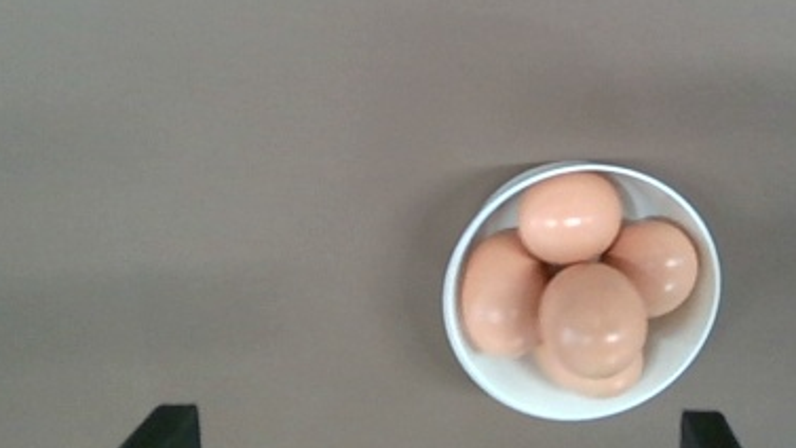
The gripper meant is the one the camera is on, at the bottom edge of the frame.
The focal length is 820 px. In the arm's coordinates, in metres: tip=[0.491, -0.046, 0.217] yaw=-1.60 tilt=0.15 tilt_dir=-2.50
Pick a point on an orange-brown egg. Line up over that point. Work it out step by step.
Orange-brown egg: pixel (653, 252)
Where the gripper would land: (428, 155)
Error right in the picture: about 0.093 m
Error up in the picture: about -0.035 m
Picture right, in the arm's axes = (cos(yaw), sin(yaw)) = (cos(-1.60), sin(-1.60)) = (-0.029, -1.000)
Picture up, in the arm's axes = (-sin(yaw), cos(yaw)) = (1.000, -0.029)
Move = error right * picture right + error up * picture up = 0.093 * (-0.029, -1.000) + (-0.035) * (1.000, -0.029) = (-0.038, -0.092) m
New position = tip + move = (0.491, -0.046) + (-0.038, -0.092) = (0.453, -0.138) m
Length of the move = sqrt((-0.038)^2 + (-0.092)^2) = 0.100 m
Lined up before the move (within 0.02 m)? 0.100 >= 0.02, so no
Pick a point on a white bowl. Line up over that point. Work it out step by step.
White bowl: pixel (512, 381)
Where the gripper would land: (428, 155)
Error right in the picture: about 0.033 m
Error up in the picture: about -0.092 m
Picture right, in the arm's axes = (cos(yaw), sin(yaw)) = (cos(-1.60), sin(-1.60)) = (-0.029, -1.000)
Picture up, in the arm's axes = (-sin(yaw), cos(yaw)) = (1.000, -0.029)
Move = error right * picture right + error up * picture up = 0.033 * (-0.029, -1.000) + (-0.092) * (1.000, -0.029) = (-0.093, -0.030) m
New position = tip + move = (0.491, -0.046) + (-0.093, -0.030) = (0.398, -0.076) m
Length of the move = sqrt((-0.093)^2 + (-0.030)^2) = 0.098 m
Lined up before the move (within 0.02 m)? 0.098 >= 0.02, so no
